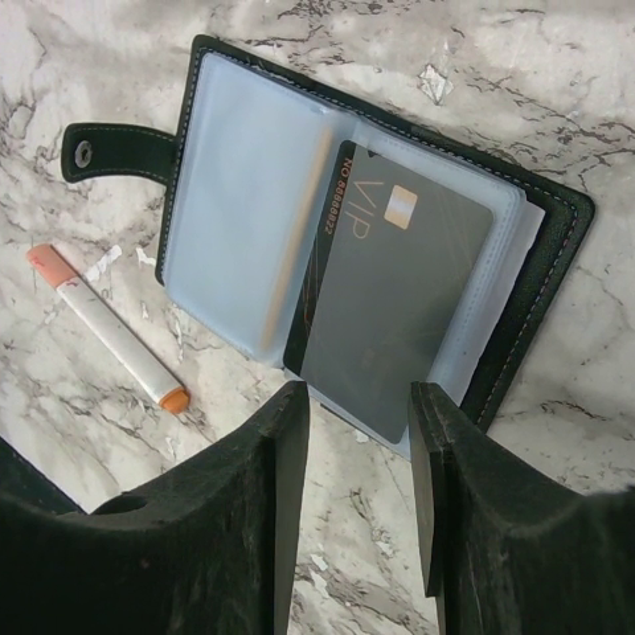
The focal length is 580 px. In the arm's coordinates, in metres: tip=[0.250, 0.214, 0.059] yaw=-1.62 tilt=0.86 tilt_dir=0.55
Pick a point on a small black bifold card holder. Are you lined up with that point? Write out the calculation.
Small black bifold card holder: at (326, 195)
Spot straight below the gripper: (422, 362)
Offset right in the image ~ -0.034 m
Offset up in the image ~ 0.050 m
Image right, in the arm's axes = (cos(yaw), sin(yaw)) = (cos(-1.62), sin(-1.62)) = (-0.049, -0.999)
Image up, in the arm's axes = (-sin(yaw), cos(yaw)) = (0.999, -0.049)
Move = offset right * image right + offset up * image up = -0.034 * (-0.049, -0.999) + 0.050 * (0.999, -0.049) = (0.052, 0.032) m
Target = tip + move = (0.250, 0.214) + (0.052, 0.032) = (0.302, 0.246) m
Distance to move = sqrt(0.052**2 + 0.032**2) = 0.061 m
Lined up (within 0.02 m)? 0.061 >= 0.02, so no
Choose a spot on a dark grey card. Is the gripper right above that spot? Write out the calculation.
Dark grey card: at (404, 230)
Spot straight below the gripper: (422, 362)
Offset right in the image ~ -0.005 m
Offset up in the image ~ 0.040 m
Image right, in the arm's axes = (cos(yaw), sin(yaw)) = (cos(-1.62), sin(-1.62)) = (-0.049, -0.999)
Image up, in the arm's axes = (-sin(yaw), cos(yaw)) = (0.999, -0.049)
Move = offset right * image right + offset up * image up = -0.005 * (-0.049, -0.999) + 0.040 * (0.999, -0.049) = (0.040, 0.003) m
Target = tip + move = (0.250, 0.214) + (0.040, 0.003) = (0.290, 0.217) m
Distance to move = sqrt(0.040**2 + 0.003**2) = 0.040 m
Lined up (within 0.02 m)? 0.040 >= 0.02, so no
